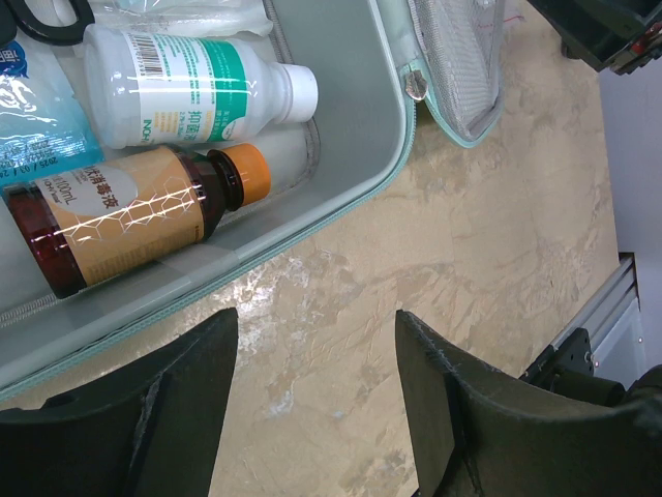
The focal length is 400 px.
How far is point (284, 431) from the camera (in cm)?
24.9
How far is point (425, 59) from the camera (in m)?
0.187
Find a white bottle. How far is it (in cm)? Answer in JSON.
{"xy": [161, 88], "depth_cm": 15.3}
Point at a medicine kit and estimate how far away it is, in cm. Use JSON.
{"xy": [380, 57], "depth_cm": 18.5}
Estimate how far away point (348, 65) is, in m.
0.199
